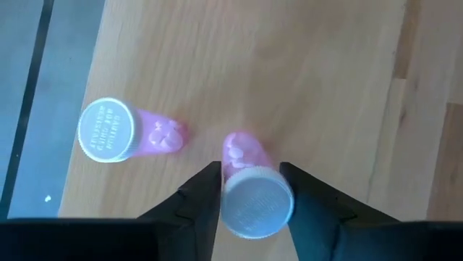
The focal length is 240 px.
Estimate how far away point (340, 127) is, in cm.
13.6
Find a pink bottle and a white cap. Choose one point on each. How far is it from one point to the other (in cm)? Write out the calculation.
Pink bottle: pixel (123, 133), depth ≈ 9.1 cm
White cap: pixel (257, 198), depth ≈ 8.1 cm
Gap in the image plane ≈ 5.6 cm
Depth gap = 9.1 − 8.1 = 1.0 cm
Straight-line distance = √(gap in the image plane² + depth gap²) = √(5.6² + 1.0²) = 5.7 cm
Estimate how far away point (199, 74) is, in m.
0.15
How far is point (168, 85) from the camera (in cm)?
15.6
